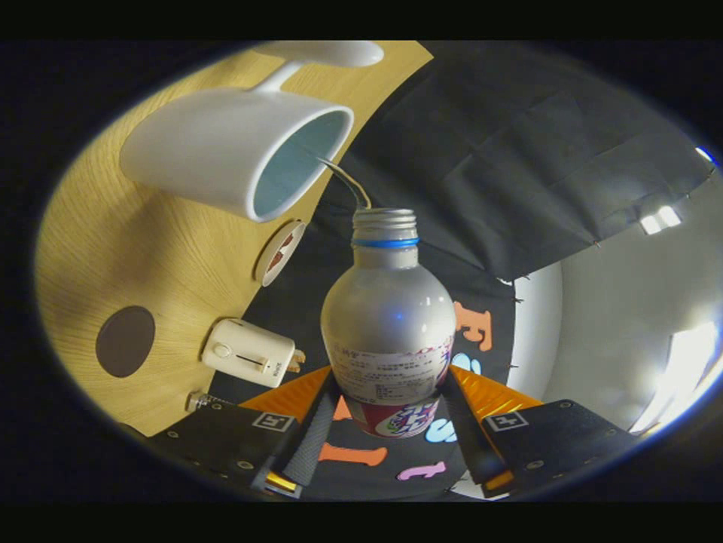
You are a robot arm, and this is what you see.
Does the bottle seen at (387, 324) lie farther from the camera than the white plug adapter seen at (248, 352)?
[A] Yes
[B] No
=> [B]
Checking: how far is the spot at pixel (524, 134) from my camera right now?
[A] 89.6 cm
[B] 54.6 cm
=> [B]
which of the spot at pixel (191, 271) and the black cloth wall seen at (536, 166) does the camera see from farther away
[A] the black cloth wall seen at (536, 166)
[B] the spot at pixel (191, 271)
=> [A]
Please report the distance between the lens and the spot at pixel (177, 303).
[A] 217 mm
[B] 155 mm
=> [A]
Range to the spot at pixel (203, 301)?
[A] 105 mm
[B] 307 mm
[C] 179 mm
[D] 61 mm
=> [B]
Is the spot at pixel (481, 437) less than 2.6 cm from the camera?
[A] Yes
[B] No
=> [B]
